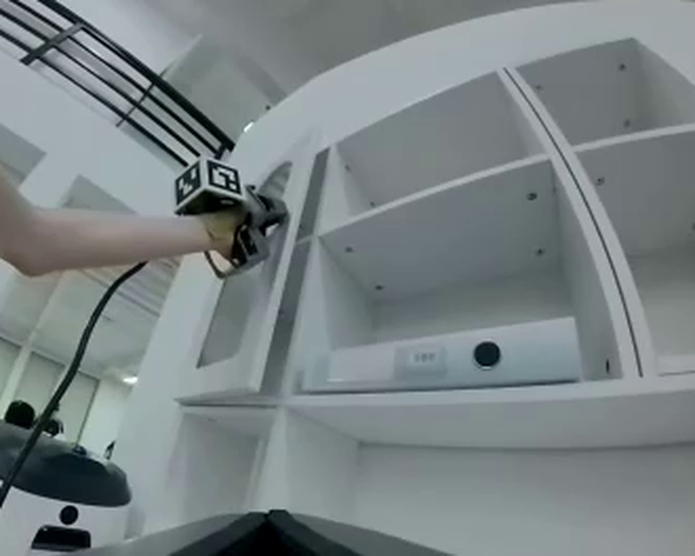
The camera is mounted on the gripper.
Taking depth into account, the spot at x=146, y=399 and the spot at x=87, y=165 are 1.31 meters apart.
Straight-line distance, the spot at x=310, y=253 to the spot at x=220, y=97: 3.92 meters.
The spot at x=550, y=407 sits 0.27 meters from the camera.
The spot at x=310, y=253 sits 0.57 meters from the camera.
